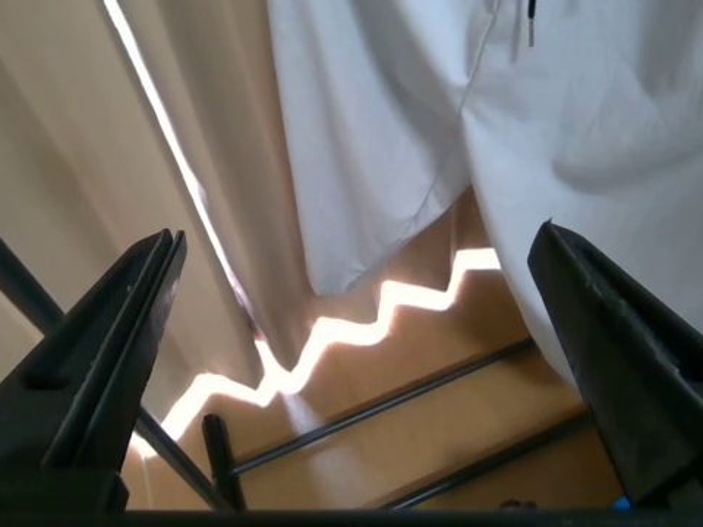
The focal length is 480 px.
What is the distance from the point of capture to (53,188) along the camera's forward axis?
1.544ft

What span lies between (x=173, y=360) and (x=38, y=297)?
1.389ft

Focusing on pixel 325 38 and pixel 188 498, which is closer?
pixel 325 38

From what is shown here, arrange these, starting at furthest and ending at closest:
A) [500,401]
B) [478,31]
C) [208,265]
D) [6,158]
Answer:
[500,401], [208,265], [6,158], [478,31]

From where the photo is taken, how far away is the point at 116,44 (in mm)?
393

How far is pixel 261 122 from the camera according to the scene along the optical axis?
505mm

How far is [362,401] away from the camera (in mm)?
856

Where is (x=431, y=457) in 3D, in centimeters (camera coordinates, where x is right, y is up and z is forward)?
(12.7, -31.4, 78.5)

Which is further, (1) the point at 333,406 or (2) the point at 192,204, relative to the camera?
(1) the point at 333,406

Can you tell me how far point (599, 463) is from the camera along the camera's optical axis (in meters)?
0.779

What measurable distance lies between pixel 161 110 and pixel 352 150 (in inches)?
7.35

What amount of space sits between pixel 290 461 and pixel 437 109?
2.088 ft

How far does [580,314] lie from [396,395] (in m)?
0.753

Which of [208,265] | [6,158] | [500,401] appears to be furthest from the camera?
[500,401]

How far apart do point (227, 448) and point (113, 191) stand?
0.510 meters

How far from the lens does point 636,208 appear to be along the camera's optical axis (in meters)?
0.369

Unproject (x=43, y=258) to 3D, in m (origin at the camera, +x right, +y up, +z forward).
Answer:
(-0.344, 0.006, 0.512)

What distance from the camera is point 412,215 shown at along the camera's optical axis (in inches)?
19.38

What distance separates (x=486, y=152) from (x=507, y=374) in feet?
1.921

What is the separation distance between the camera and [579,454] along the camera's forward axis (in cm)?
78.2

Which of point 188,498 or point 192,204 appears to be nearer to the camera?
point 192,204

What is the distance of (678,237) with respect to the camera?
1.184 feet

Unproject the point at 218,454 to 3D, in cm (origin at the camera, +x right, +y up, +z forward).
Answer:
(-22.6, -32.4, 79.9)
